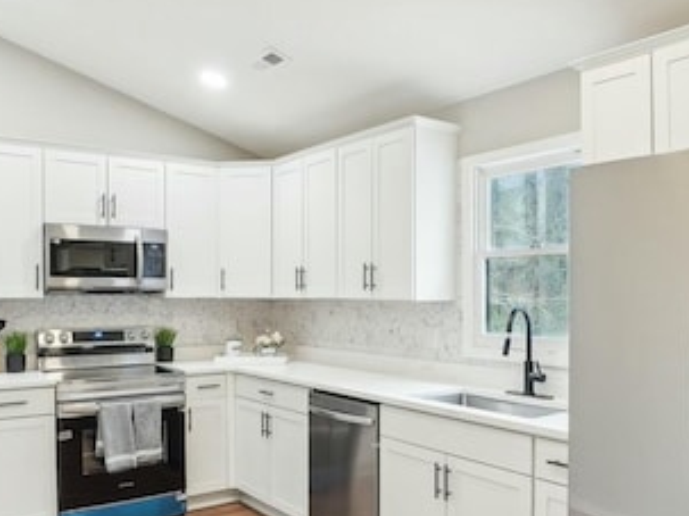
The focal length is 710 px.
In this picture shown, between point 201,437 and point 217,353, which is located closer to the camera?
point 201,437

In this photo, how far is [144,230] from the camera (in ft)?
15.6

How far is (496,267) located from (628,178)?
5.81 ft

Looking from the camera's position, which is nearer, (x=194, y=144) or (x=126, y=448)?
(x=126, y=448)

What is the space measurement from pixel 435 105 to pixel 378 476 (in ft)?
7.00

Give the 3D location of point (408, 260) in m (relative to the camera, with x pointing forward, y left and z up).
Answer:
(3.87, -0.35, -0.02)

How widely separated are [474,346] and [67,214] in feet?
8.69

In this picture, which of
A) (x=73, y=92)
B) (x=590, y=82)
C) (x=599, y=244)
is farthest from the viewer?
(x=73, y=92)

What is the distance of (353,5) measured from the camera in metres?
3.40

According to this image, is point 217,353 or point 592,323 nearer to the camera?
point 592,323

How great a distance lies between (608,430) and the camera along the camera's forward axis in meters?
2.13

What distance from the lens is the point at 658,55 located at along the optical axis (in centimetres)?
242

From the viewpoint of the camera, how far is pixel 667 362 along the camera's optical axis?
1993 millimetres

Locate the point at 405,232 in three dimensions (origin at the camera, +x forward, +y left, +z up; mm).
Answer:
(3895, -339, 133)

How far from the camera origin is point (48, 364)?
444 cm

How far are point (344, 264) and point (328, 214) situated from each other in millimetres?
361

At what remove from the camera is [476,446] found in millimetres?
2889

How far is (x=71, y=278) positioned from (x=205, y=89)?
1.48 metres

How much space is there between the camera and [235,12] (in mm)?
3752

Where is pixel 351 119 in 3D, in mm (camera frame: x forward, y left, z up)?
(4633, -48, 889)

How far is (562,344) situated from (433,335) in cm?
94

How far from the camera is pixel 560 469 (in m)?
2.54

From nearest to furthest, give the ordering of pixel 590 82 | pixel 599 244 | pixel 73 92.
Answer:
1. pixel 599 244
2. pixel 590 82
3. pixel 73 92
